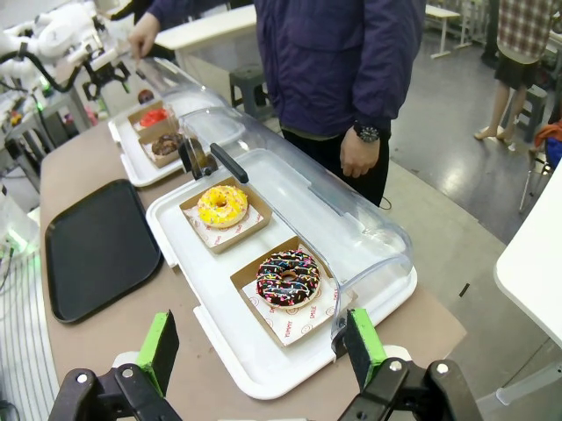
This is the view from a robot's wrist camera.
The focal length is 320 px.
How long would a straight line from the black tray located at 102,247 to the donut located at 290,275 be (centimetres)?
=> 41.1 centimetres.
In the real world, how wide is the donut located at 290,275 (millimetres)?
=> 91 millimetres.
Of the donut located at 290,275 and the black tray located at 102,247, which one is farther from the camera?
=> The black tray.
